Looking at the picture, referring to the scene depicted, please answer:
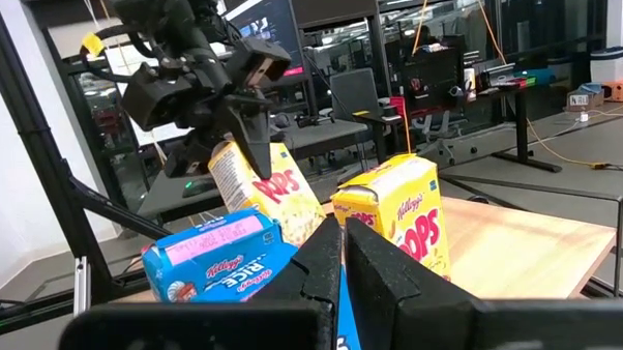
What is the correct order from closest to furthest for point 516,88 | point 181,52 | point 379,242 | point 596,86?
point 379,242 < point 181,52 < point 516,88 < point 596,86

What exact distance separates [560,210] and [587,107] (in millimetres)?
3058

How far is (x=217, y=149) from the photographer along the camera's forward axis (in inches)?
12.31

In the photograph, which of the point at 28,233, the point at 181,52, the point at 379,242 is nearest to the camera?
the point at 379,242

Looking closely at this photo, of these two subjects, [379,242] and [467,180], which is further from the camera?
[467,180]

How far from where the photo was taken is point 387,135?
3396 mm

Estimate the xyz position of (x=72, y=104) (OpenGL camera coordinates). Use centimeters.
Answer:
(-249.2, 74.2, -348.4)

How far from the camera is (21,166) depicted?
3153mm

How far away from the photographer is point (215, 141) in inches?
13.64

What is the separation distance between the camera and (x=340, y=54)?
12.428ft

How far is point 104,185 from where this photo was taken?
3.656 m

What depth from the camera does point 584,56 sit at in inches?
178.80

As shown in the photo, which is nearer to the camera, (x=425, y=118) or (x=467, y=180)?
(x=467, y=180)

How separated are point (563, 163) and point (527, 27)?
245.1cm

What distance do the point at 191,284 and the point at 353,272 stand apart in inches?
4.93

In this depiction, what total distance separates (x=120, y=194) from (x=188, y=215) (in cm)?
315.0

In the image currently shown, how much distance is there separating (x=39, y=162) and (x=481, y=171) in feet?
11.015

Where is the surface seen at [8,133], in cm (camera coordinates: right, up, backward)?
(-277.6, 38.5, -306.2)

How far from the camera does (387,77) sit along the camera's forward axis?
11.802 ft

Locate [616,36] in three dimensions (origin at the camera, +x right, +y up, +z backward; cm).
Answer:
(395.3, 179.4, -426.7)

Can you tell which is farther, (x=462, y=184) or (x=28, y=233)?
(x=28, y=233)

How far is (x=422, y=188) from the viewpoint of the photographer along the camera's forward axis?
0.230 m

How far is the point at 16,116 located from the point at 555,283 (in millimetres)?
827
